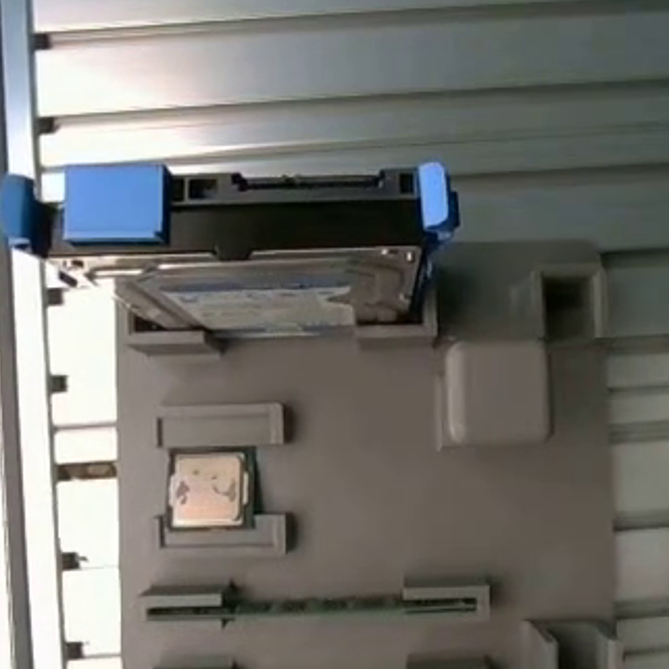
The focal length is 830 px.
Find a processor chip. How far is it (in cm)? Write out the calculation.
Pixel: (211, 492)
Edge pixels: (169, 490), (251, 490)
Size in the image = 251 - 169 = 82 px
Actual size: about 3.5 cm
Depth = focal length * actual size / size in the image = 830 * 3.5 / 82 = 35.4 cm
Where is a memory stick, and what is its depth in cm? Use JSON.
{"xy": [317, 603], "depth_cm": 35.3}
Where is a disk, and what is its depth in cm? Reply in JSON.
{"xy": [226, 253], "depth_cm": 21.9}
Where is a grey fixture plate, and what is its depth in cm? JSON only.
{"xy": [351, 511], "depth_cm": 36.4}
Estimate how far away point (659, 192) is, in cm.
38.0
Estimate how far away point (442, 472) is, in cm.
36.6
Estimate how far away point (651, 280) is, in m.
0.378
